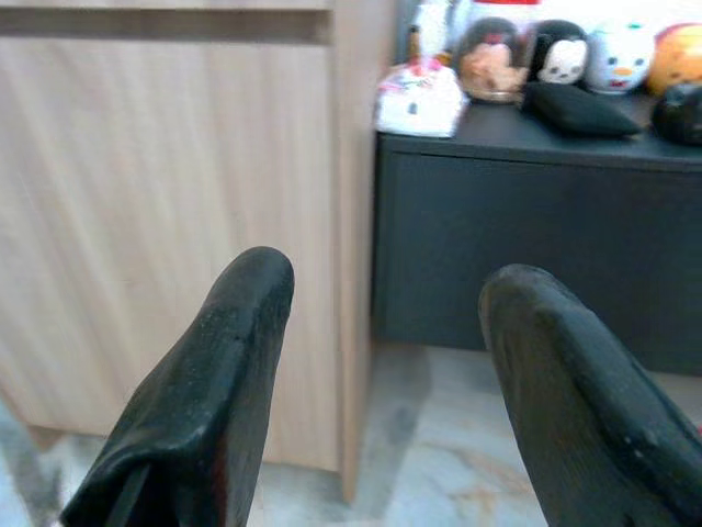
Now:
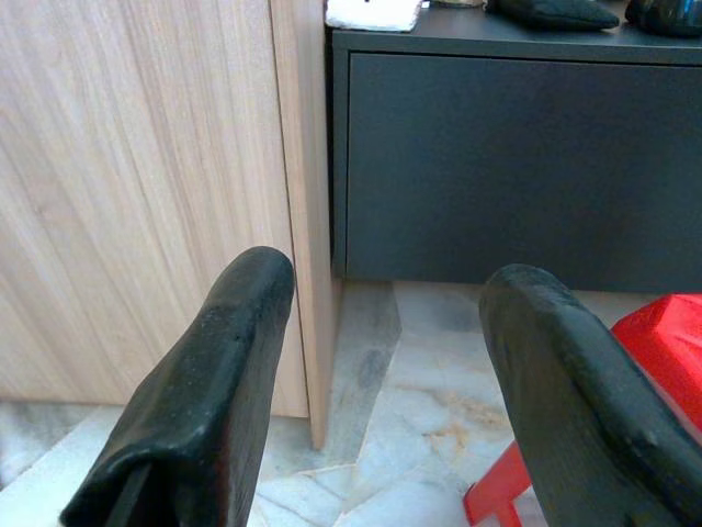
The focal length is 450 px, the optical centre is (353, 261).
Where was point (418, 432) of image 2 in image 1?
[444, 492]
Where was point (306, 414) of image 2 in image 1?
[337, 468]
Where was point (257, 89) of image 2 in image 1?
[320, 199]
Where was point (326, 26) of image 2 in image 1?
[376, 131]
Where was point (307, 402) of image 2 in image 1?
[339, 456]
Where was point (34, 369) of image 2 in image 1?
[102, 408]
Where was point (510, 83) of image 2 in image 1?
[536, 183]
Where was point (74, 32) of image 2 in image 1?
[182, 154]
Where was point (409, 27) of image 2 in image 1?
[448, 135]
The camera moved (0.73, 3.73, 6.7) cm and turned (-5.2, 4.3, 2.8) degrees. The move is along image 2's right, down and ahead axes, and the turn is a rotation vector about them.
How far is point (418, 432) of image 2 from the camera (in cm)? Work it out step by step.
In image 1: (444, 492)
Lens distortion: small
Corrected for the turn = (444, 492) rotated by (5.2, -4.3, -2.8) degrees = (416, 436)
Disparity in y = 436 - 432 = 4 px, too small to triangulate
Estimated depth: about 72.8 cm
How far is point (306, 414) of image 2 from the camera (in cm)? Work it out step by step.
In image 1: (337, 468)
Lens distortion: small
Corrected for the turn = (337, 468) rotated by (5.2, -4.3, -2.8) degrees = (313, 423)
Disparity in y = 423 - 414 = 9 px, too small to triangulate
Estimated depth: about 64.0 cm
